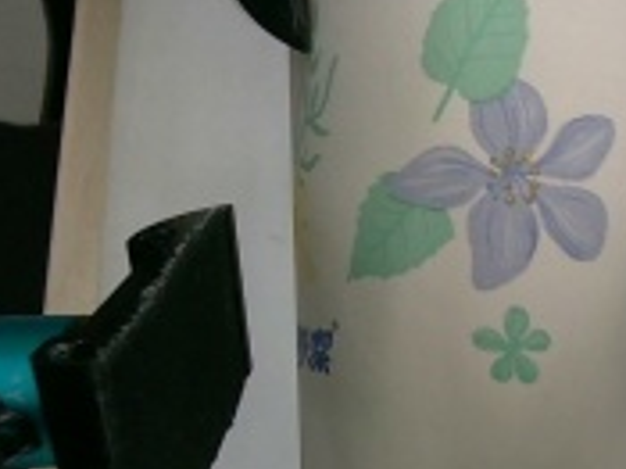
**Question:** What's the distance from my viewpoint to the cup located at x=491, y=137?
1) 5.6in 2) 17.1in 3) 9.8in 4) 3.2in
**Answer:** 4

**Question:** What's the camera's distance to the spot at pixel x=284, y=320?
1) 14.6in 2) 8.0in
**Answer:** 2

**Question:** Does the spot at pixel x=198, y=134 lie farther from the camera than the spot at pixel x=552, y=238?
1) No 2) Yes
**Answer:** 2

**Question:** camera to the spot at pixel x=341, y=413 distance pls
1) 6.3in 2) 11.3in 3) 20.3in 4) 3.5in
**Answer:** 4

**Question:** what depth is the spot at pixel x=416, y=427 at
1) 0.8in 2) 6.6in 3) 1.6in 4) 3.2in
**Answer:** 4

